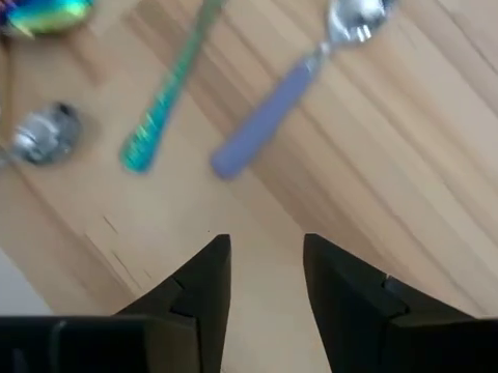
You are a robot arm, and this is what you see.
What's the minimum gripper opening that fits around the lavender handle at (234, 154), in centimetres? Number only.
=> 1.7
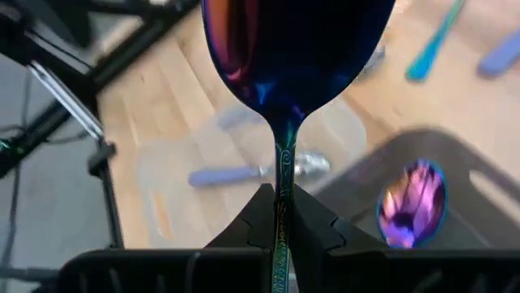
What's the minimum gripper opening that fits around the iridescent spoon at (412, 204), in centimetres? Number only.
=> 5.7
